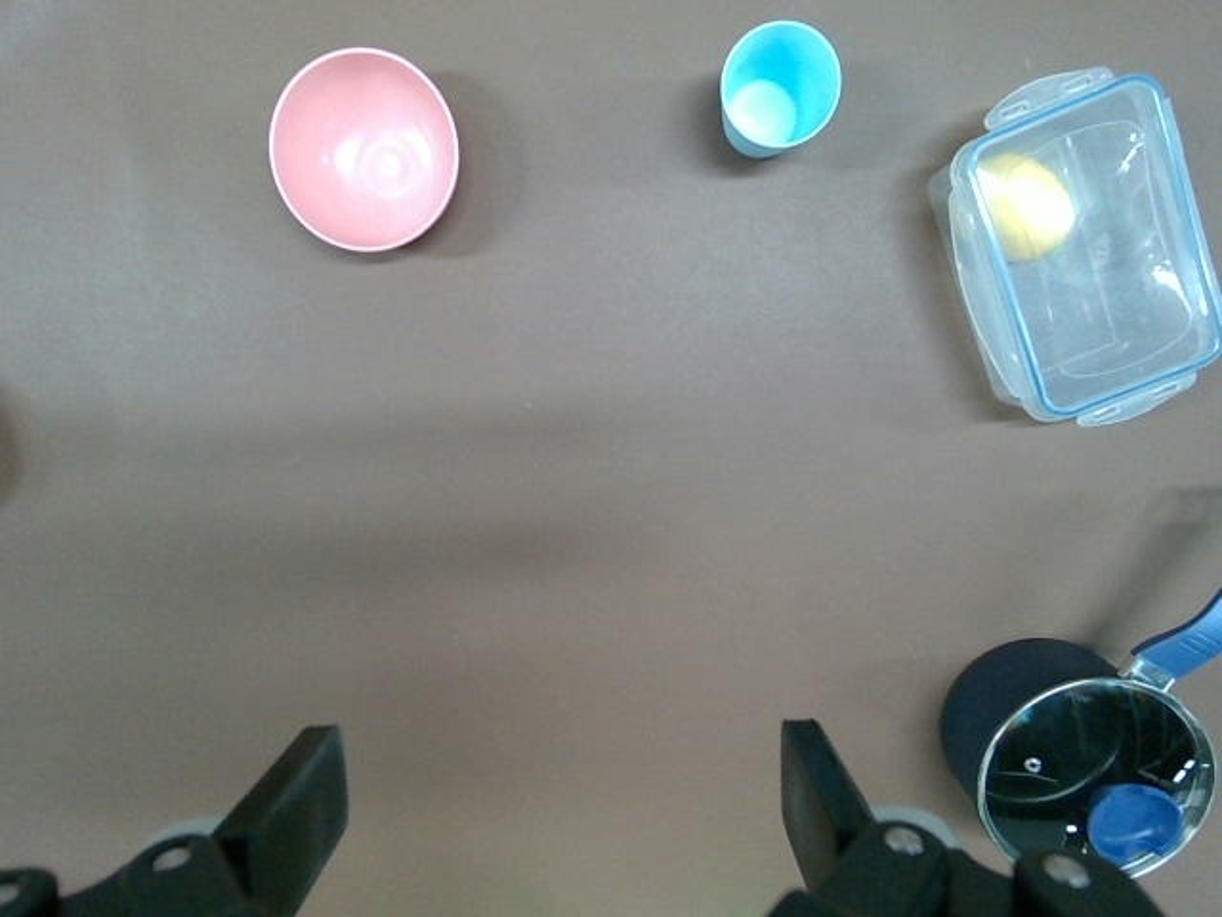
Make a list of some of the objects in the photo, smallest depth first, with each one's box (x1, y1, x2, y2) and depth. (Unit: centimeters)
- yellow ball: [978, 153, 1075, 262], 51.1 cm
- clear plastic food container: [930, 67, 1222, 426], 53.9 cm
- blue cup: [720, 21, 842, 159], 54.0 cm
- pink bowl: [269, 48, 458, 252], 55.9 cm

